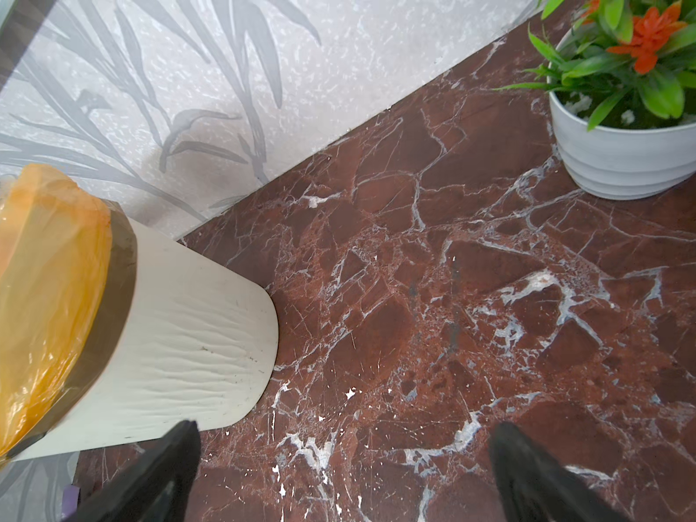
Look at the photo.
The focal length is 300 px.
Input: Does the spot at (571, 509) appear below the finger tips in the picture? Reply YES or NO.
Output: YES
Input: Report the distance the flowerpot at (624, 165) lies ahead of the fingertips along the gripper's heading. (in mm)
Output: ~167 millimetres
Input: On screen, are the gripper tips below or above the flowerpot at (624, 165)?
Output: below
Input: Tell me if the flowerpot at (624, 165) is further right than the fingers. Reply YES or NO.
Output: YES
